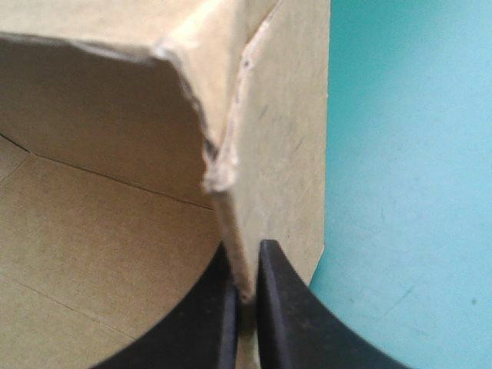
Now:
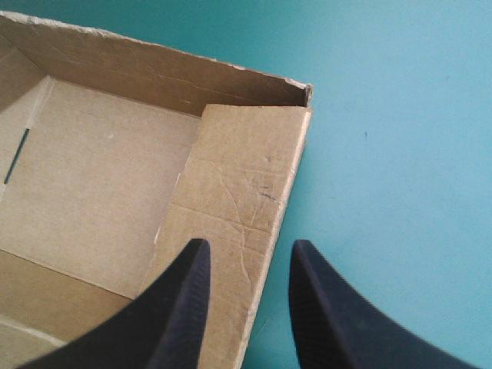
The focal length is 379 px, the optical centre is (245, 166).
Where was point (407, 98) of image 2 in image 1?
out of view
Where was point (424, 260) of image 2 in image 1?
out of view
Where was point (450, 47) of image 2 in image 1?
out of view
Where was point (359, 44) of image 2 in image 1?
out of view
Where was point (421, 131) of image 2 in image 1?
out of view
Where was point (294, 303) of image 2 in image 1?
on the gripper
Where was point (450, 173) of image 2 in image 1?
out of view
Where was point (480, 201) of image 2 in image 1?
out of view
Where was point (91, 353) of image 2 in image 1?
on the gripper
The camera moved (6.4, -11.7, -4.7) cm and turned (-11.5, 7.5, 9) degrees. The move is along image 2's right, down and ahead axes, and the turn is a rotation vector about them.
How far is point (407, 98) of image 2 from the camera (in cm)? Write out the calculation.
Same point in image 1: out of view, so can't triangulate
Estimated depth ~ 34.0 cm
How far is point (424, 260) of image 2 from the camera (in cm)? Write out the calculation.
Same point in image 1: out of view, so can't triangulate
Estimated depth ~ 31.2 cm
